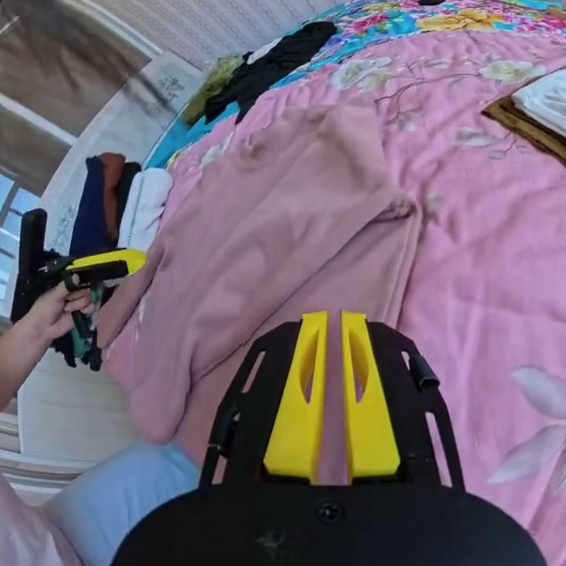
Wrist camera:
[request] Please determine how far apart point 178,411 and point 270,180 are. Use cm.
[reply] Approximately 36.0 cm.
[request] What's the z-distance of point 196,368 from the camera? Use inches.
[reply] The camera is 11.9 in from point 196,368.
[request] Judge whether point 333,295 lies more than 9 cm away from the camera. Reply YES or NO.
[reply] YES
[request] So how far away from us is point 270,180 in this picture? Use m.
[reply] Looks like 0.387 m.
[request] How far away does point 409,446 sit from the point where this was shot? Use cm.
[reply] I'd estimate 5.2 cm.
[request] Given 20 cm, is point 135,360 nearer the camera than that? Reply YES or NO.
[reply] NO
